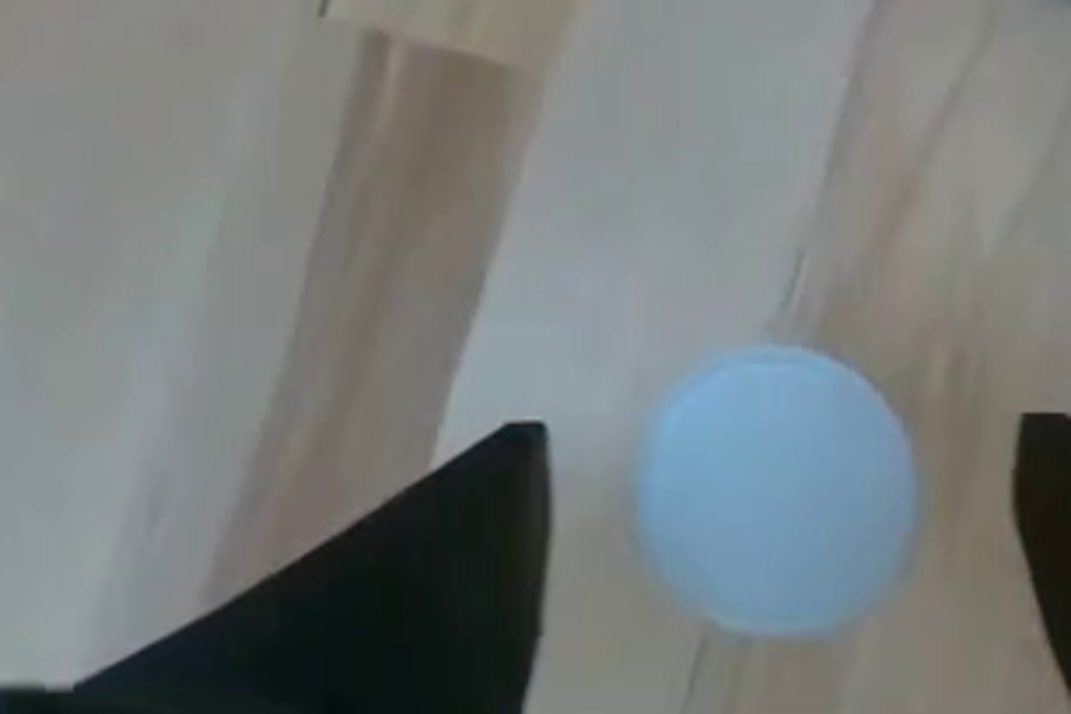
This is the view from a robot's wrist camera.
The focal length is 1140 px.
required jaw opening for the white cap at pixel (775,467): 0.025 m
